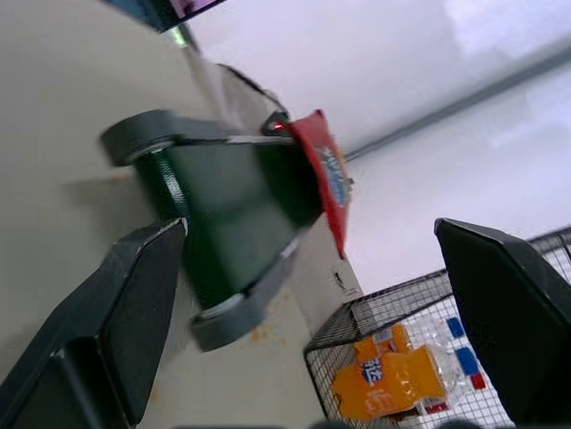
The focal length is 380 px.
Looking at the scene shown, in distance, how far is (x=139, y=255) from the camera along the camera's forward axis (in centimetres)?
7.5

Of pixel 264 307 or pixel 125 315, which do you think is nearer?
pixel 125 315

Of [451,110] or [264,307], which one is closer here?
[264,307]

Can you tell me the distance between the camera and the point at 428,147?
92.0 cm

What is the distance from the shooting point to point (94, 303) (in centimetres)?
6.4

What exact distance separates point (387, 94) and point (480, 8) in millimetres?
267

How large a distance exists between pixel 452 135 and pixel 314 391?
2.436 feet

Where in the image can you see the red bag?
(324,178)

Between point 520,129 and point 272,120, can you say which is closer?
point 272,120

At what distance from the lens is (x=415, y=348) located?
1.444ft

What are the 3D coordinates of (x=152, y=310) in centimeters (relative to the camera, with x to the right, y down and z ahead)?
(-2.8, 2.0, 7.9)

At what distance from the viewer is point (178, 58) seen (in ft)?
1.378

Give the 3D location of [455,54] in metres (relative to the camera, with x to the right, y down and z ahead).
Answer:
(0.390, -0.369, 0.861)

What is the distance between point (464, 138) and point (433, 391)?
681 millimetres

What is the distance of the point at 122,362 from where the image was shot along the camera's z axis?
0.213 ft

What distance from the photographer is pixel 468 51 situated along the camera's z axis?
0.856 m

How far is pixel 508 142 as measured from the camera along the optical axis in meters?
0.885

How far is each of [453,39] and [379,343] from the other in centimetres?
73.3
